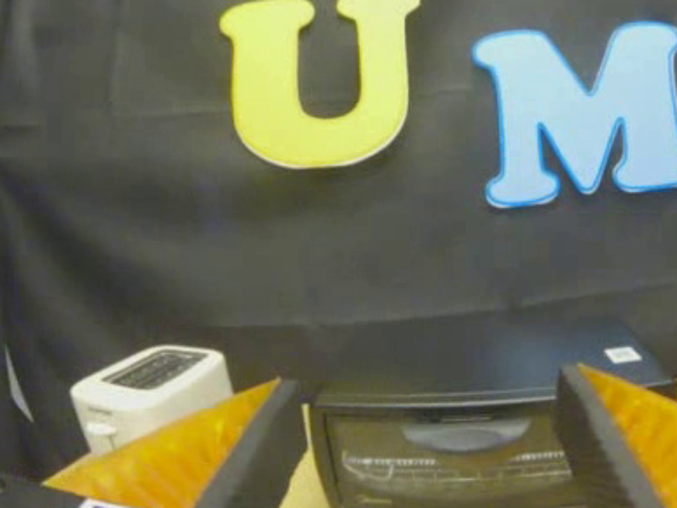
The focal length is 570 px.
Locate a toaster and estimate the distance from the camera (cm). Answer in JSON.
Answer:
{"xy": [145, 388], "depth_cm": 67.9}

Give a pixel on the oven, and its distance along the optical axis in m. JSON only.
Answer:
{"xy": [454, 456], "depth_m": 0.535}

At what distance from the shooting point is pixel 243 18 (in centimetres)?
92.1

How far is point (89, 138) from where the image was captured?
0.96 m

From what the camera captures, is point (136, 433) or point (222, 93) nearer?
point (136, 433)

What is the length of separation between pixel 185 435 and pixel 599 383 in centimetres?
10.5

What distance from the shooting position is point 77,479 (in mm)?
102

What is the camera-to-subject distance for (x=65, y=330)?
1031 mm

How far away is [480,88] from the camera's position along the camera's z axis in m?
0.86

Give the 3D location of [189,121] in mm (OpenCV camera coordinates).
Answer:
(-271, -255, 944)

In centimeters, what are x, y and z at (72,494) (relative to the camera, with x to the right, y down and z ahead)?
(-5.3, 5.8, 9.3)

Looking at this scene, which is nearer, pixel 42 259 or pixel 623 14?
pixel 623 14

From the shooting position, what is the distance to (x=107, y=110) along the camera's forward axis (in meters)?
0.96

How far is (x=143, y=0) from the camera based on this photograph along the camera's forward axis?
3.107 feet

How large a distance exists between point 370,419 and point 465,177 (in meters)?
0.51

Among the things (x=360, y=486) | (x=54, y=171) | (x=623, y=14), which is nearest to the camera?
(x=360, y=486)

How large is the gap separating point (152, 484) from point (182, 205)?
90.1cm

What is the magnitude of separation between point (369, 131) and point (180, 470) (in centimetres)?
83.9

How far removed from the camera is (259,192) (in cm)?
94.0
